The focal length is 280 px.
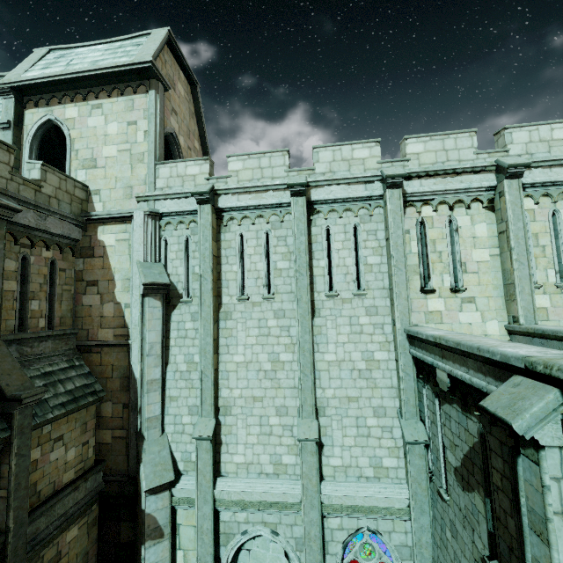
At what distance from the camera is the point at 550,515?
10.9 feet

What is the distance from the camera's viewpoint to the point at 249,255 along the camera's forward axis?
10422 millimetres

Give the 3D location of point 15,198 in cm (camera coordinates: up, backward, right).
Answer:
(247, -837, -791)

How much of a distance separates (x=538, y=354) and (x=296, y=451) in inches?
303

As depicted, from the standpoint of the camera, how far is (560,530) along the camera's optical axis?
328 cm

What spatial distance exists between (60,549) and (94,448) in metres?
2.56

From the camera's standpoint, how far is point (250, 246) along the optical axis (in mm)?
10445

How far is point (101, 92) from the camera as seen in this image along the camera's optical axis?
11.6 metres

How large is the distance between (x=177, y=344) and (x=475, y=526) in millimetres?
9512

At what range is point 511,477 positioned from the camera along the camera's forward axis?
4.70 meters

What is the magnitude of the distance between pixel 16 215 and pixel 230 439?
9.72 meters

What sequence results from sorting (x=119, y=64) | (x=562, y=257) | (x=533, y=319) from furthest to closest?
(x=119, y=64)
(x=562, y=257)
(x=533, y=319)

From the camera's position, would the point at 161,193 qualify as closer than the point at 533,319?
No

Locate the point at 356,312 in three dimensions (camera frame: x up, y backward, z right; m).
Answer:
(-1.08, -9.74, 2.60)

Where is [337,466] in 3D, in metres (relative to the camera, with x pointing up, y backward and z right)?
(-5.95, -9.04, 1.79)

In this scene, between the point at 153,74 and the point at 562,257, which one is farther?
the point at 153,74

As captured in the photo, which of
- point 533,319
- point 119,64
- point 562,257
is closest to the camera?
point 533,319

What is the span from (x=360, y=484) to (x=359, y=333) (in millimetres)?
4618

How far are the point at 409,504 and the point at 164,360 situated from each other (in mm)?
9084

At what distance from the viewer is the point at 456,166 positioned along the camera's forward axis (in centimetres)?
942

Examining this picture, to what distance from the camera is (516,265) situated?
8.77 m

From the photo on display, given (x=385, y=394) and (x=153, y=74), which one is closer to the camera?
(x=385, y=394)

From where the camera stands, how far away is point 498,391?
400cm
